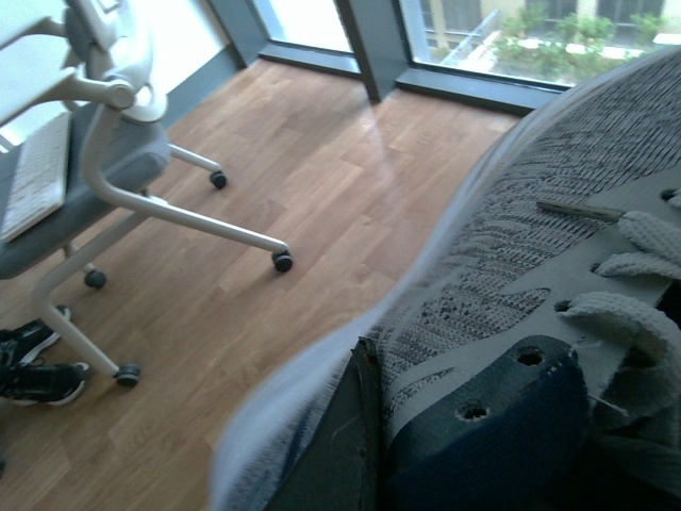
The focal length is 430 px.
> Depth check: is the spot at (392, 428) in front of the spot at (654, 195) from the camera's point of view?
Yes
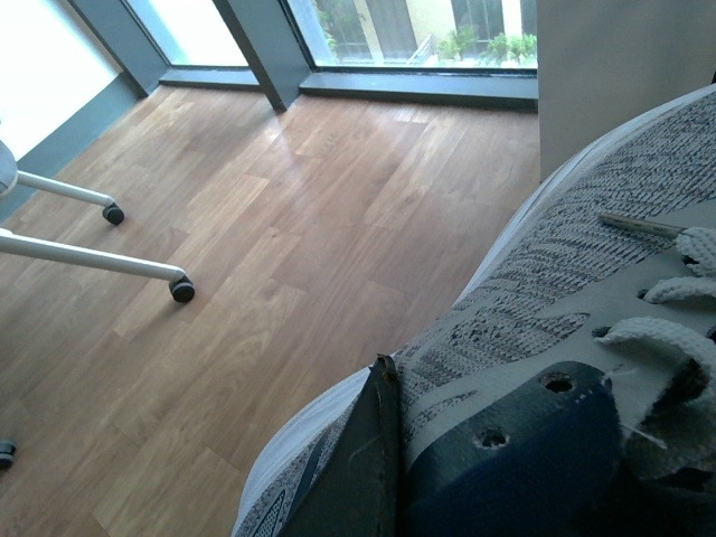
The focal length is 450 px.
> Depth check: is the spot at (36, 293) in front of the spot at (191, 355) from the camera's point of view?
No
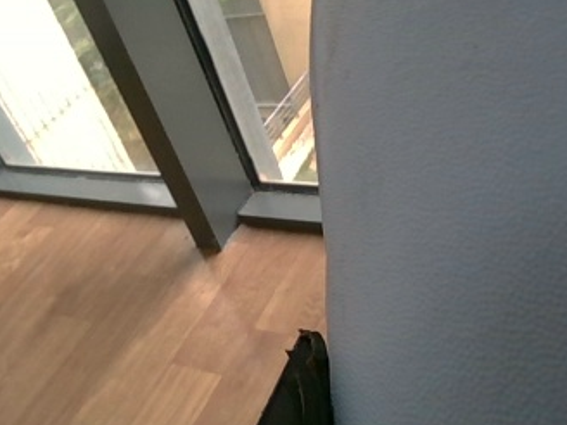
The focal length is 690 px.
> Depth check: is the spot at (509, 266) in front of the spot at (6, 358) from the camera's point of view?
Yes
